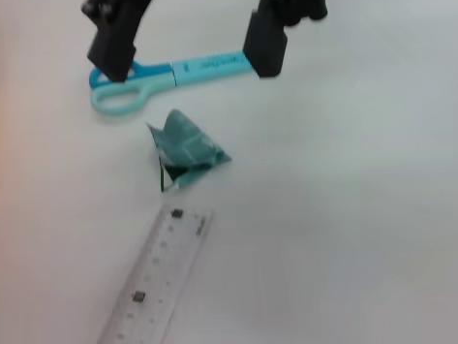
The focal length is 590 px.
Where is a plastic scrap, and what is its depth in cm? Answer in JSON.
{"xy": [186, 155], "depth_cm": 32.9}
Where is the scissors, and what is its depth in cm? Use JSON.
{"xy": [169, 73], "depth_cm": 37.9}
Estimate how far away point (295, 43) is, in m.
0.400
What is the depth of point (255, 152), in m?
0.337
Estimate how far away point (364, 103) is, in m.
0.357
